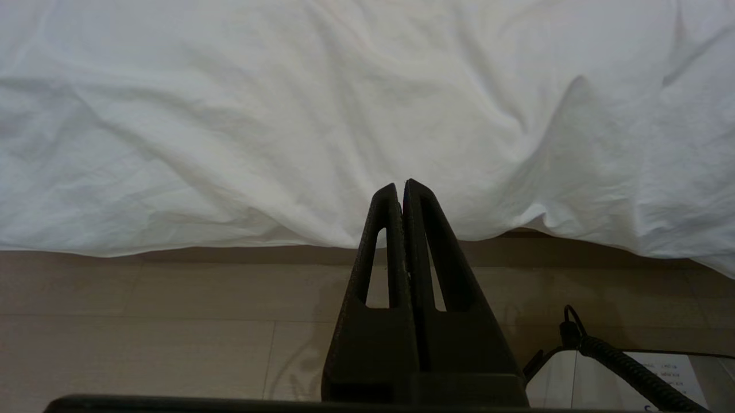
[request] How far back from the lens is point (533, 292)? Reply in plain English.
[reply] Along the camera's viewing axis, point (533, 292) is 31.4 inches out.
[request] Tell which is farther away: point (679, 337) or point (675, 71). Reply in plain English.
[reply] Of the two, point (679, 337) and point (675, 71), the farther is point (679, 337).
[request] distance camera point (157, 200)
Reply in plain English.
[reply] The depth of point (157, 200) is 14.7 inches.
[request] Distance of point (239, 224) from the lens? Reply in plain English.
[reply] From where the picture was taken, point (239, 224) is about 15.4 inches away.
